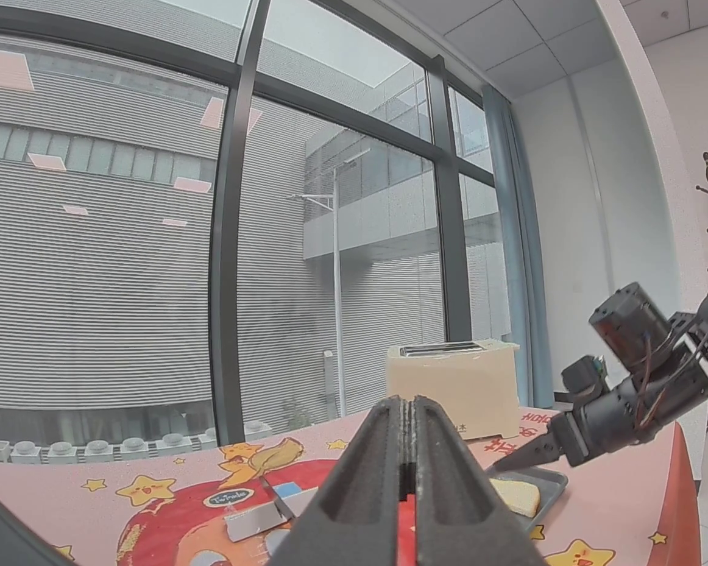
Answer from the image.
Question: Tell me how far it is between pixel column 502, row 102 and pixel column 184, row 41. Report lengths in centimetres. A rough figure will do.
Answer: The distance is about 249 centimetres.

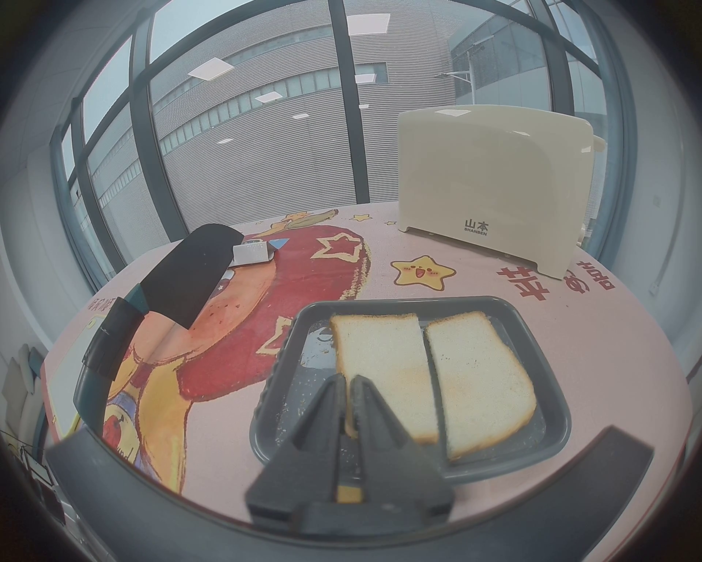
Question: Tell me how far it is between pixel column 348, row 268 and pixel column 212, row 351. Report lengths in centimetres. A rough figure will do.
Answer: The distance is about 15 centimetres.

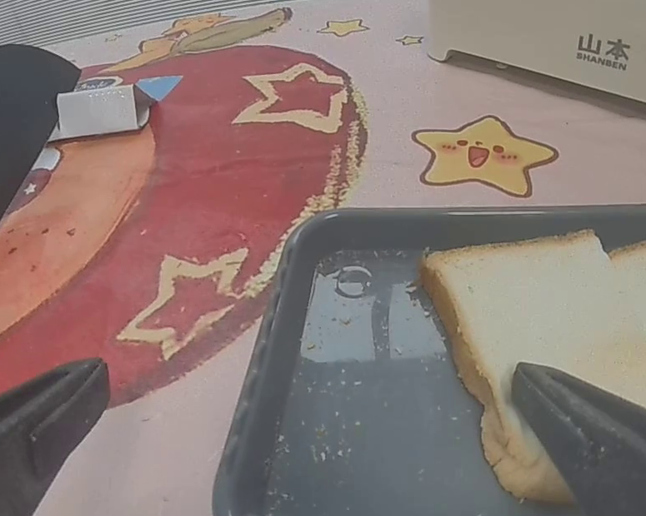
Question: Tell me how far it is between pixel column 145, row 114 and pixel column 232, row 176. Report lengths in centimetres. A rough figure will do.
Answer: The distance is about 10 centimetres.

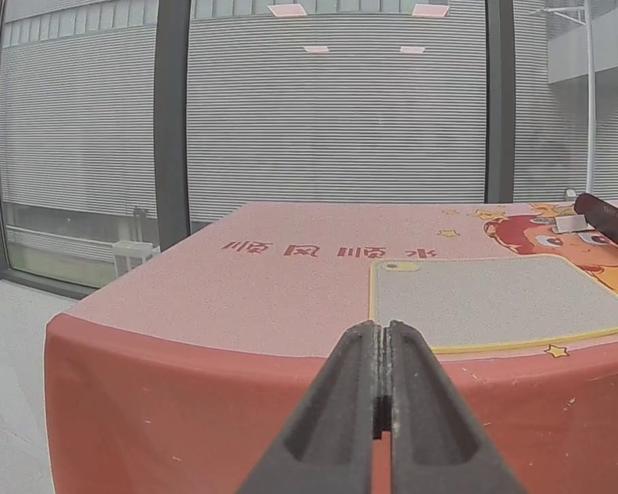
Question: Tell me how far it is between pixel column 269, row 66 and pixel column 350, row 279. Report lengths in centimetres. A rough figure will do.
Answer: The distance is about 130 centimetres.

